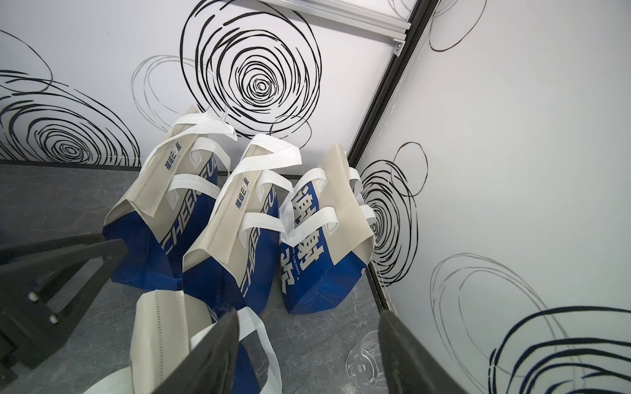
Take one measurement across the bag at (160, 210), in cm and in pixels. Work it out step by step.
Actual size ≈ 31.1 cm
Endpoints: (130, 285), (200, 113)
Apparent size = √((200 - 130)² + (285 - 113)²) = 186 px
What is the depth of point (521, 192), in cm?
30.4
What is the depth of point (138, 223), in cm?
31.0
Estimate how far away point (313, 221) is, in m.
0.34
